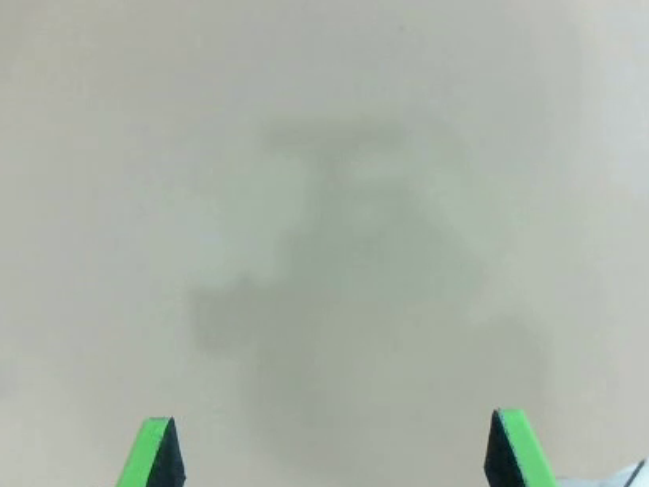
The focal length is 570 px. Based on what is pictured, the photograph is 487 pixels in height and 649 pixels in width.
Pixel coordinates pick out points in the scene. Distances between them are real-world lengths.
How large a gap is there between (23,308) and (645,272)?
41.7cm

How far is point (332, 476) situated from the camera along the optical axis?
0.35m

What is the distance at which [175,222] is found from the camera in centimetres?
32.5

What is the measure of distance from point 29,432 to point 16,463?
28 millimetres

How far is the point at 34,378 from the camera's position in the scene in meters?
0.32

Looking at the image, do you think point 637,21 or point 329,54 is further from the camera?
point 637,21

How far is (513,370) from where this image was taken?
36.1 cm

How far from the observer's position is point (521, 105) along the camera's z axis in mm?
346

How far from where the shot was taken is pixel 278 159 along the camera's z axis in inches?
12.96

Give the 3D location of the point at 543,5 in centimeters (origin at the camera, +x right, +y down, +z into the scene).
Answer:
(14.5, -15.9, 34.2)

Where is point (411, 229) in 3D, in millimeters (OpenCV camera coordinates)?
(52, -9, 343)

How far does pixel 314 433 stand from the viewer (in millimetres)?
347

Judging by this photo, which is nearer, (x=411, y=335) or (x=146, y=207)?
(x=146, y=207)

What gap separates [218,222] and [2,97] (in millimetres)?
156

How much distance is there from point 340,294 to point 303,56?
14.2 centimetres

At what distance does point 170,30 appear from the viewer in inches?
12.37

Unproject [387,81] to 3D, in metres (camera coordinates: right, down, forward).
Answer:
(0.038, -0.097, 0.333)

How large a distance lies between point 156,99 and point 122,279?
0.352 ft

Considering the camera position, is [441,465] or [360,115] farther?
[441,465]

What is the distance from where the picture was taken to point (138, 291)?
1.069 feet

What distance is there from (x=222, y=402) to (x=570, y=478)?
0.26m
